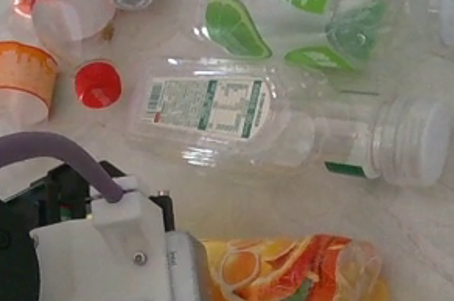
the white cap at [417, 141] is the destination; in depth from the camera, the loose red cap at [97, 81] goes closer
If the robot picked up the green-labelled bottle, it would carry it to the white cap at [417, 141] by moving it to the right in the frame.
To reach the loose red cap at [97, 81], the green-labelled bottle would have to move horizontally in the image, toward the left.
